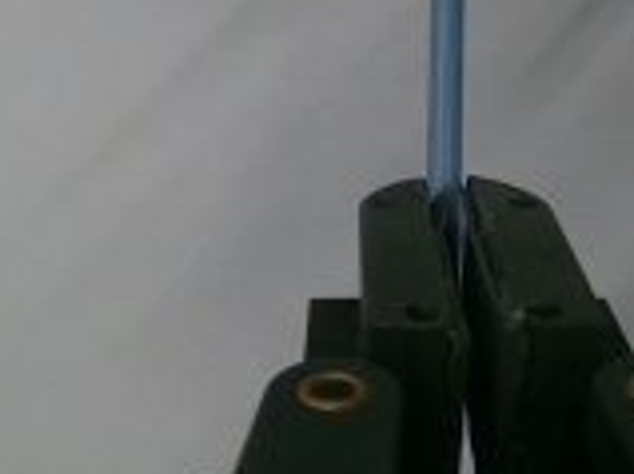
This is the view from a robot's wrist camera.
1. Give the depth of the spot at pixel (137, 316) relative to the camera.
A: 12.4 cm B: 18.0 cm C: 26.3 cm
B
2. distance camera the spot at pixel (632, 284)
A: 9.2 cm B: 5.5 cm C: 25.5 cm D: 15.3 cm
D
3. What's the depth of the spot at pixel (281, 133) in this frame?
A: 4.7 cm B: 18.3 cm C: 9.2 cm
B
